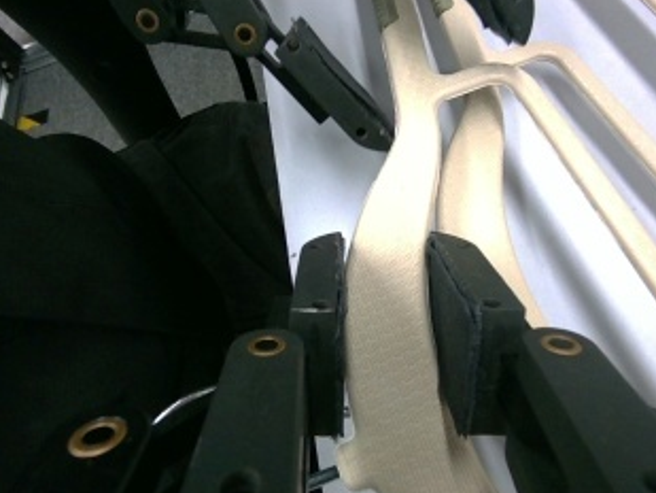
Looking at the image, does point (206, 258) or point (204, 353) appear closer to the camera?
point (204, 353)

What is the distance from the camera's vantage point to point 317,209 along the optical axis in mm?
136

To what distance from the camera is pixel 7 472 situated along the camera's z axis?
0.153 m

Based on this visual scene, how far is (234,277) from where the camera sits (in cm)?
25.5

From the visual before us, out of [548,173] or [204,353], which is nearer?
[548,173]

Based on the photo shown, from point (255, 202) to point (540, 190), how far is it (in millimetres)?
186

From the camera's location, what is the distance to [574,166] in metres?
0.109

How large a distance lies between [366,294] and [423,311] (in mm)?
12

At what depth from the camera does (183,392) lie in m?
0.213

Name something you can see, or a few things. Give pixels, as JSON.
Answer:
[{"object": "top hanger", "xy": [395, 256]}]

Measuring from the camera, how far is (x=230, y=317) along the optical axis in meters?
0.253

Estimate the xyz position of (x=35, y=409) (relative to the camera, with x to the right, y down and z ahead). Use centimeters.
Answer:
(-10.1, 5.6, 16.2)

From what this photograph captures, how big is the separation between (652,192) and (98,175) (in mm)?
225

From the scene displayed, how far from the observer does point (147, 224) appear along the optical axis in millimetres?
236

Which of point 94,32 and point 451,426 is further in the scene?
point 94,32

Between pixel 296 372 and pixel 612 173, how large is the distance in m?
0.094

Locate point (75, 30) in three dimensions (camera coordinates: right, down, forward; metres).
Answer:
(-0.189, -0.161, 0.349)

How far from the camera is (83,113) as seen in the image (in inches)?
44.63
